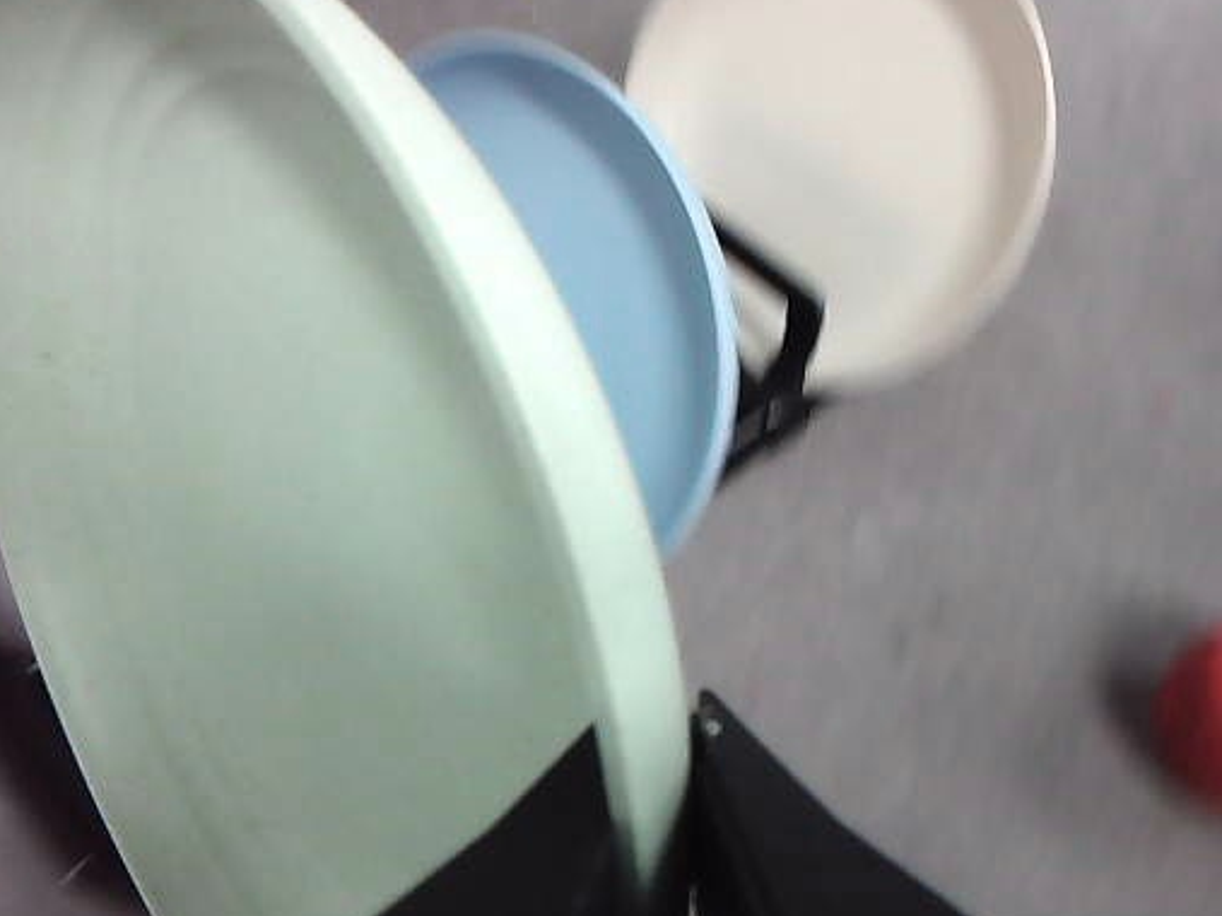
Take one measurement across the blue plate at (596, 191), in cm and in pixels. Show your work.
Real span ≈ 15.8 cm
Opposite edges: (505, 35), (723, 456)
Span in the image = √((723 - 505)² + (456 - 35)²) = 474 px
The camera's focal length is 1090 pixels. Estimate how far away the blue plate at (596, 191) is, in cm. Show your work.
Distance = focal length × real span / span in the image = 1090 × 15.8 / 474 = 36.3 cm
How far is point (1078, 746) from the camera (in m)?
0.419
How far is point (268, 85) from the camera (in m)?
0.142
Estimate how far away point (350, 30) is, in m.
0.101
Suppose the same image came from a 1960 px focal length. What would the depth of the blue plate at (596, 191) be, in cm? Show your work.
Distance = focal length × real span / span in the image = 1960 × 15.8 / 474 = 65.3 cm
